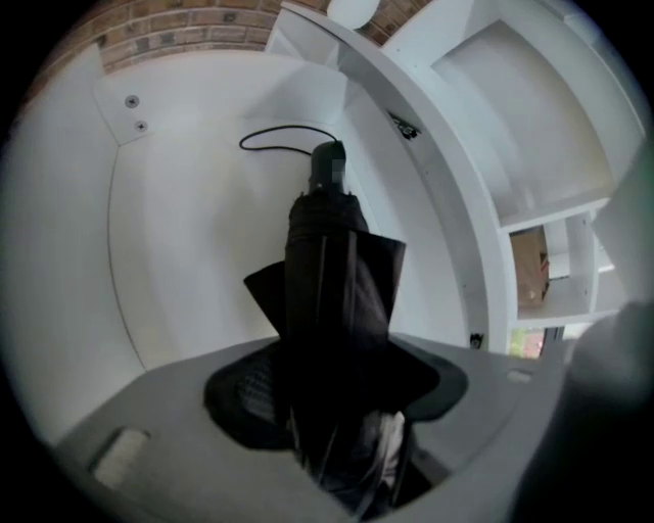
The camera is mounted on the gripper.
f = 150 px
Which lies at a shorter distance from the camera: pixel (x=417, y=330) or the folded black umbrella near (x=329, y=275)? the folded black umbrella near (x=329, y=275)
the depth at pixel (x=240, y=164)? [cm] about 12.9 cm
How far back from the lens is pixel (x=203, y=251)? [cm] about 10.6 cm
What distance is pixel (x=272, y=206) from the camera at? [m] about 0.139 m
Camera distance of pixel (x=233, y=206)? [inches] about 4.8 in
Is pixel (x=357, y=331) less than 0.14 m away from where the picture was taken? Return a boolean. true
